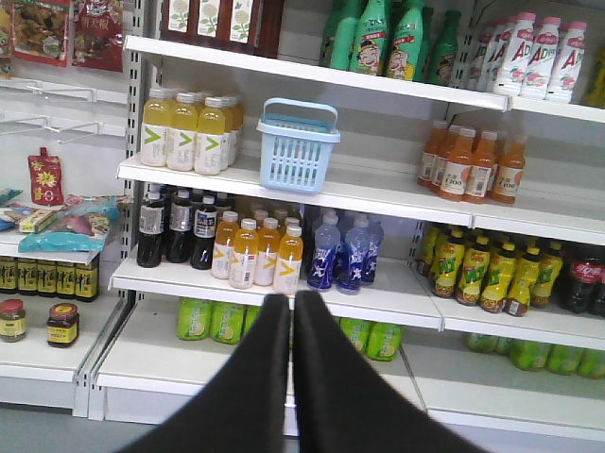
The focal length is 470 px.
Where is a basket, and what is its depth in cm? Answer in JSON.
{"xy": [295, 146], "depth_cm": 95.9}
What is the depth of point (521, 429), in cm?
129.5
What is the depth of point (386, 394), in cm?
7.3
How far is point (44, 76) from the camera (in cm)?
127.2
